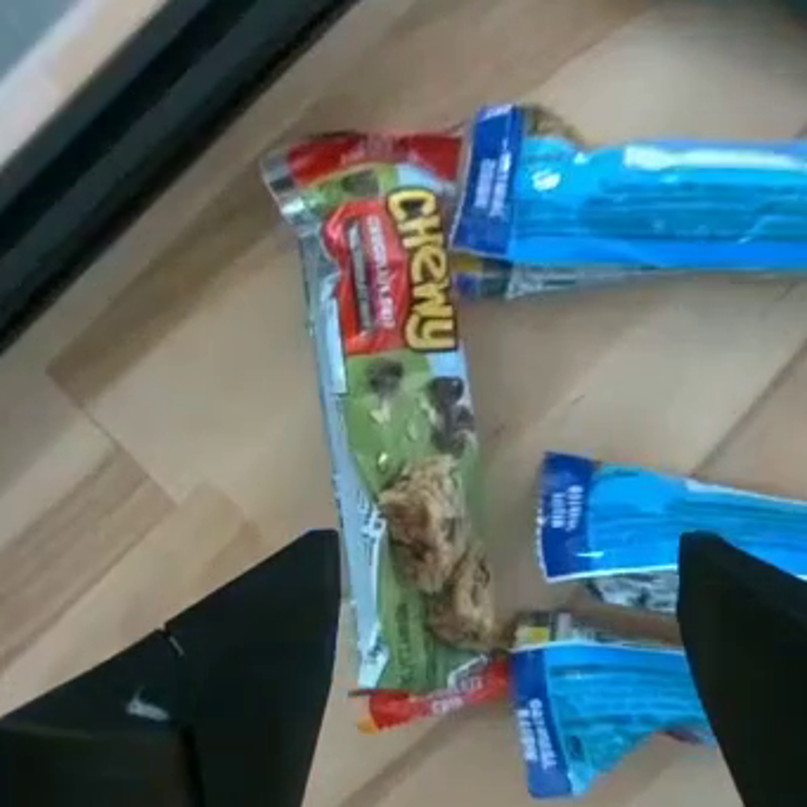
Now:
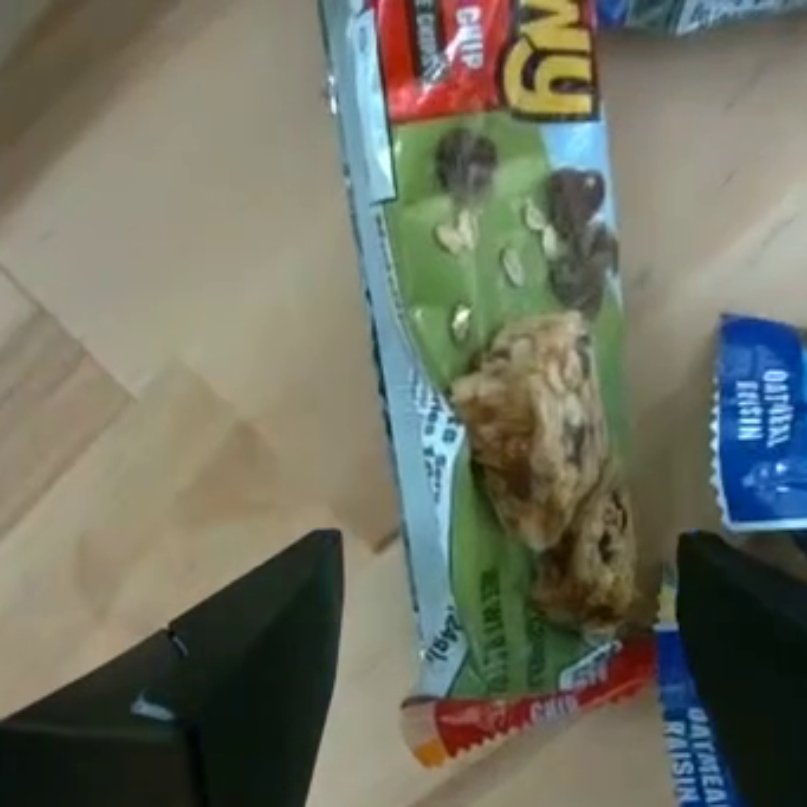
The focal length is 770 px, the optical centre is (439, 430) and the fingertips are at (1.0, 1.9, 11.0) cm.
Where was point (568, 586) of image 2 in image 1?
[450, 617]
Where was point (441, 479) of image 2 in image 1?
[372, 551]
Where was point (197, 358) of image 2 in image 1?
[219, 480]
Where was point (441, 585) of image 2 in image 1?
[372, 615]
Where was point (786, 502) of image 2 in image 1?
[578, 563]
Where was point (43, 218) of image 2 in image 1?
[127, 394]
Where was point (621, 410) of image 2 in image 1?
[479, 509]
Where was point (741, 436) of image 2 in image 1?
[553, 525]
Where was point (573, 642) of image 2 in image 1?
[455, 653]
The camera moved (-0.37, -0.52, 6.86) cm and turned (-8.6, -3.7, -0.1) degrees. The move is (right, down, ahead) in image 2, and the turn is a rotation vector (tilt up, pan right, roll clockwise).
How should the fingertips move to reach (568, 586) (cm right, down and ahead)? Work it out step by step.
Match in image 1: (450, 617)
Lens distortion: small
Without the rotation = (450, 617) rotated by (8.6, 3.7, 0.1) degrees = (499, 498)
Parallax in y = 498 - 586 = -88 px
Pixels from centre = 498 - 430 = 68 px
Depth = (focal length * move down - pixels from centre * move ahead) / parallax = (770 * (-0.52) - 68 * 6.86) / (-88) = (-400.4 - 466.48) / (-88) = -866.88 / (-88) = 9.9 cm
Right of the camera = (x - centre x) * depth / focal length = (568 - 439) * 9.9 / 770 = 1.7 cm
Down from the camera = (y - centre y) * depth / focal length = (586 - 430) * 9.9 / 770 = 2.0 cm
From the fingertips = (right, down, depth) - fingertips = (1.7, 2.0, 9.9) - (1.0, 1.9, 11.0) = (0.7, 0.1, -1.1) cm
Between the fingers? yes
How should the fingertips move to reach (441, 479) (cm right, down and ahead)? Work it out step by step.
Match in image 1: (372, 551)
Lens distortion: small
Without the rotation = (372, 551) rotated by (8.6, 3.7, 0.1) degrees = (422, 434)
Parallax in y = 434 - 479 = -45 px
Pixels from centre = 434 - 430 = 4 px
Depth = (focal length * move down - pixels from centre * move ahead) / parallax = (770 * (-0.52) - 4 * 6.86) / (-45) = (-400.4 - 27.44) / (-45) = -427.84 / (-45) = 9.5 cm
Right of the camera = (x - centre x) * depth / focal length = (441 - 439) * 9.5 / 770 = 0.0 cm
Down from the camera = (y - centre y) * depth / focal length = (479 - 430) * 9.5 / 770 = 0.6 cm
From the fingertips = (right, down, depth) - fingertips = (0.0, 0.6, 9.5) - (1.0, 1.9, 11.0) = (-1.0, -1.3, -1.5) cm
Between the fingers? maybe
